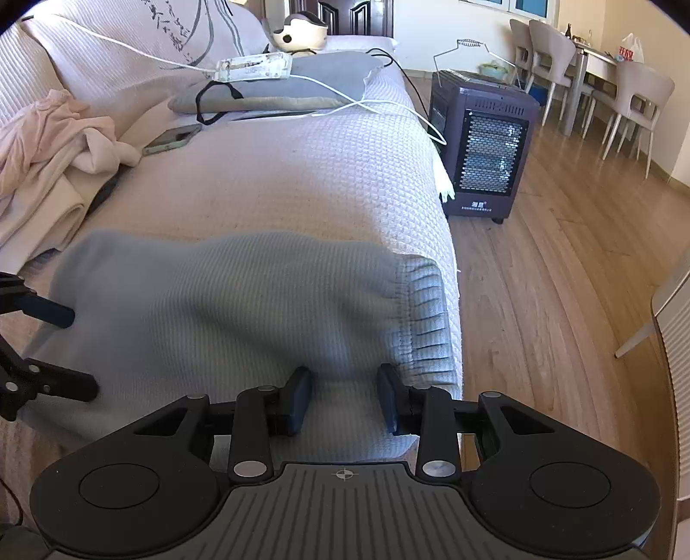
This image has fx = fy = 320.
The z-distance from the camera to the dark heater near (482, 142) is 72 centimetres.
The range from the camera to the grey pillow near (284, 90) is 45 centimetres.
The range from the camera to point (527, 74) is 197 centimetres.
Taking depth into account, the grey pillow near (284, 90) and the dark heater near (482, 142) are 53 centimetres apart.
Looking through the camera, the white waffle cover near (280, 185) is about 29 centimetres away.
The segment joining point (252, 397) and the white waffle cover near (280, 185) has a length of 25 centimetres.
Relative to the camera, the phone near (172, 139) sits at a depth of 43 centimetres.
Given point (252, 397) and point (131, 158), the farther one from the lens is point (131, 158).
